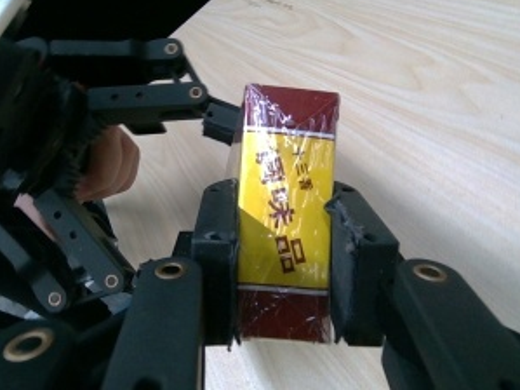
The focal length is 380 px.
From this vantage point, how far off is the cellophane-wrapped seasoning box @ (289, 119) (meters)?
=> approximately 0.094 m
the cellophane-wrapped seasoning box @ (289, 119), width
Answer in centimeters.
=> approximately 2.1 cm
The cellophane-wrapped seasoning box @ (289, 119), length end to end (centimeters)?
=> approximately 6.0 cm
